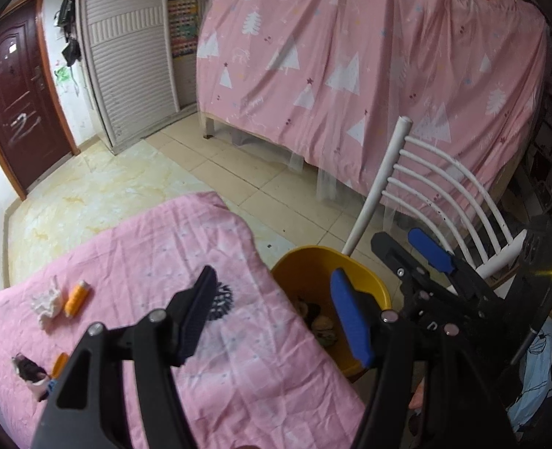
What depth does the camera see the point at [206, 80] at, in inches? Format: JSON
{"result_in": 52.0}

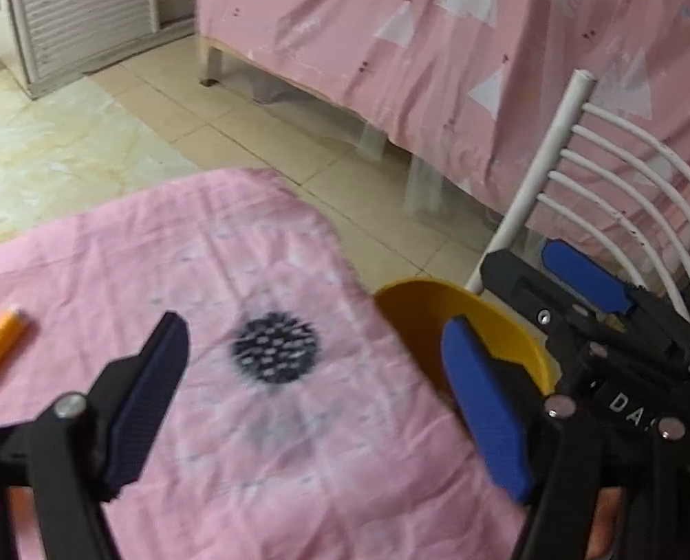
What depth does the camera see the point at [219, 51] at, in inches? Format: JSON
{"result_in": 63.1}

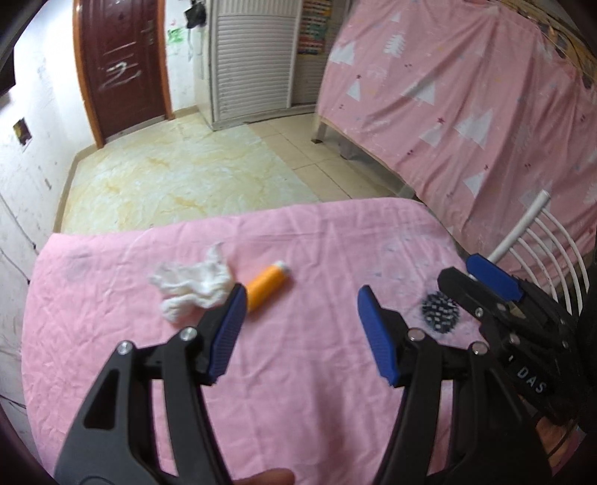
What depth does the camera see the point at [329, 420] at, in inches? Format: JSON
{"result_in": 5.4}

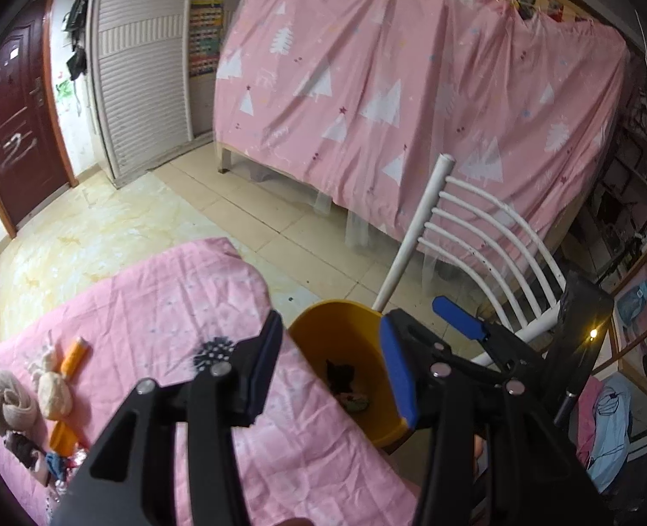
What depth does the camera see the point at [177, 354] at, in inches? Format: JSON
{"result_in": 8.8}

